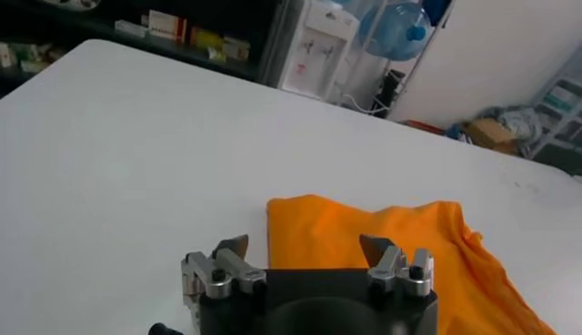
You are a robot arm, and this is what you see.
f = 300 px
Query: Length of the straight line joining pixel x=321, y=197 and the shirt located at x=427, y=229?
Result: 5.0 inches.
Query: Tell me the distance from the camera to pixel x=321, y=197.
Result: 13.1 inches.
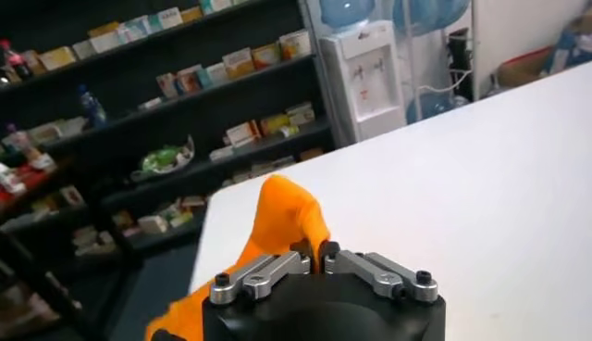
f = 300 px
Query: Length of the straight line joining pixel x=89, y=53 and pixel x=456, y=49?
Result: 78.3 inches.
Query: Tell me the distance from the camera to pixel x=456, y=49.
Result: 69.8 inches.
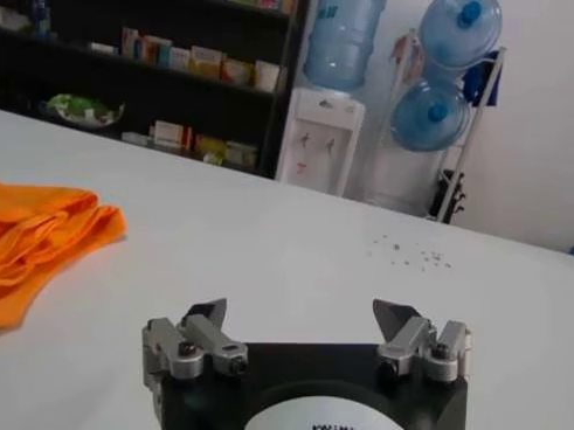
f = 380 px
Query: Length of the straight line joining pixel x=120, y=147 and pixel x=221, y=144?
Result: 49.5 inches.
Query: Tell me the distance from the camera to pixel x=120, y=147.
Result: 26.5 inches.
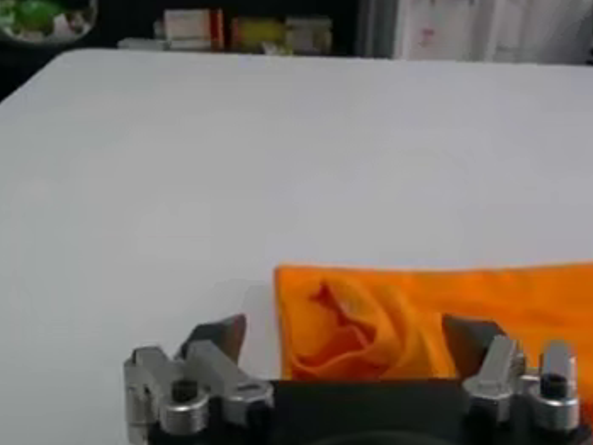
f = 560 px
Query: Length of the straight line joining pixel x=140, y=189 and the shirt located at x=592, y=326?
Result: 11.1 inches.
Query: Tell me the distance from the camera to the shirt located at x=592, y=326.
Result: 10.7 inches.
